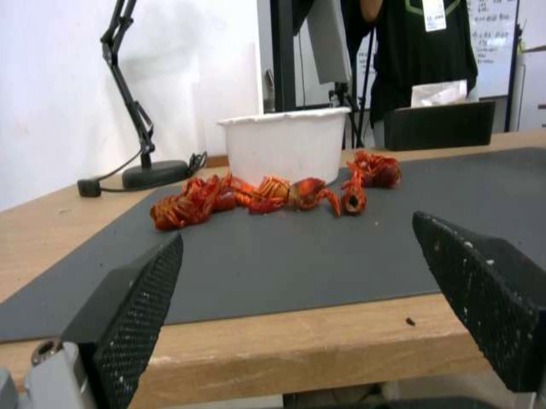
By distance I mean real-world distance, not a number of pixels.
A straight line from pixel column 479, row 144 to pixel column 373, row 293 would be 656 mm long.
The picture puts pixel column 102, row 142 at a depth of 791 mm.
The camera sees pixel column 479, row 144 at a depth of 658 mm.
Weighing pixel column 373, row 293 against pixel column 105, row 159 for camera distance, the nearer is pixel column 373, row 293.
When pixel column 193, row 273 and pixel column 161, row 202 are compared by camera distance, the farther is pixel column 161, row 202.
The distance from the camera to pixel column 505, row 116 is 2756 mm.
